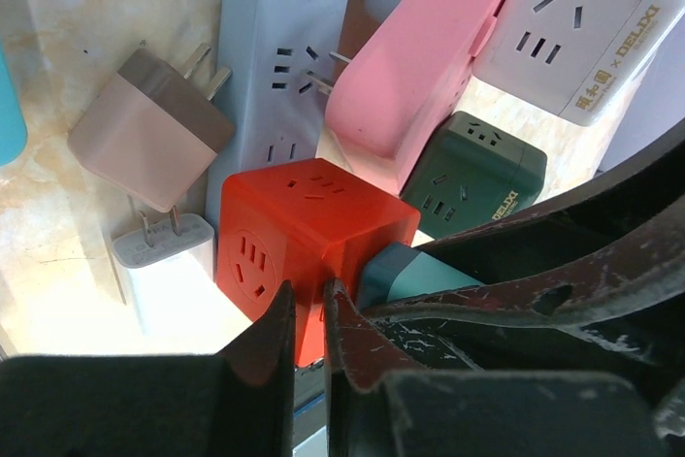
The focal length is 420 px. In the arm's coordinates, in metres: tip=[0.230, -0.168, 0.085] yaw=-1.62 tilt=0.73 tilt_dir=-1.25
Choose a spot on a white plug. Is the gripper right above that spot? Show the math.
White plug: pixel (570, 48)
Where the gripper would land: (307, 282)
Gap right in the picture ≈ 0.134 m
Gap up in the picture ≈ 0.064 m
Picture right, in the arm's axes = (cos(yaw), sin(yaw)) = (cos(-1.62), sin(-1.62)) = (-0.049, -0.999)
Picture up, in the arm's axes = (-sin(yaw), cos(yaw)) = (0.999, -0.049)
Move = gap right × picture right + gap up × picture up = 0.134 × (-0.049, -0.999) + 0.064 × (0.999, -0.049) = (0.057, -0.137) m
New position = tip + move = (0.230, -0.168) + (0.057, -0.137) = (0.287, -0.305) m
Distance to move = √(0.057² + (-0.137)²) = 0.148 m
Lined up (within 0.02 m)? 0.148 ≥ 0.02, so no
